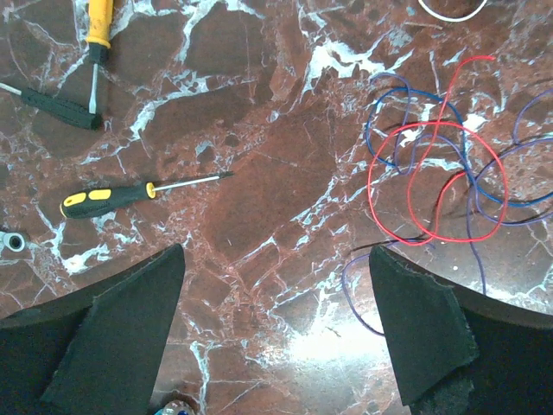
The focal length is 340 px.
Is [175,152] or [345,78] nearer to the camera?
[345,78]

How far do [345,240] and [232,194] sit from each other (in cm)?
10.8

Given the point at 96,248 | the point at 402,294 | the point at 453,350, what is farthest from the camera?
the point at 96,248

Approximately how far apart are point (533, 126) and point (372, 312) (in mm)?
205

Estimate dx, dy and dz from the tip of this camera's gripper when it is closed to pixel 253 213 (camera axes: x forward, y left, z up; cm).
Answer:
(15.6, 1.5, 1.3)

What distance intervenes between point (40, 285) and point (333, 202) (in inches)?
11.78

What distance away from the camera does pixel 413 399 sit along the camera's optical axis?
0.102 meters

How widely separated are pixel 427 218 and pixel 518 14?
177 mm

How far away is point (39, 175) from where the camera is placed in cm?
32.3

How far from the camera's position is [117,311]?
0.289 ft

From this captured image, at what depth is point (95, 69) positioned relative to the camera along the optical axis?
0.296 meters

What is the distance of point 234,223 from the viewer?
1.010ft

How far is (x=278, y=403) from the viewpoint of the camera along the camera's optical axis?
0.319 m

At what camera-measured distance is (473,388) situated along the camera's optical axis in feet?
0.232

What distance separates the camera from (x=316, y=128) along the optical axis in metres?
0.293

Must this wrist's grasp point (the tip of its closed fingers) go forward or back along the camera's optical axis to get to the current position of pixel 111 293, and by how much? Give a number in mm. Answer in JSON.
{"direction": "back", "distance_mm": 60}

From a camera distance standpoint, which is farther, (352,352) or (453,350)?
(352,352)

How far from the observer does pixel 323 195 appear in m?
0.297

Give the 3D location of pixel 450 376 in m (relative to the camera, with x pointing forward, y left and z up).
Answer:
(0.080, -0.041, -0.040)

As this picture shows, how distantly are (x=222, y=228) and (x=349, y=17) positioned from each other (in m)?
0.212

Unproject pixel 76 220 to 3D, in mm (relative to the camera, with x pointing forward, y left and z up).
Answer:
(323, 194, -12)

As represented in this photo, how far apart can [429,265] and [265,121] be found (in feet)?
0.626

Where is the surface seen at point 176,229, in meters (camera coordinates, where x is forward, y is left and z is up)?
(0.314, 0.094, -0.019)

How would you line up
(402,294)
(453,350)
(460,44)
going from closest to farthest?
1. (453,350)
2. (402,294)
3. (460,44)

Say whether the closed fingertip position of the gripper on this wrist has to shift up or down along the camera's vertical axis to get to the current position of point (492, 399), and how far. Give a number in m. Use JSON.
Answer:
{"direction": "down", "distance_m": 0.020}

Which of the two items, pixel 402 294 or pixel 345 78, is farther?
pixel 345 78

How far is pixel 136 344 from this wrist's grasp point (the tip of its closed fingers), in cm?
6.6
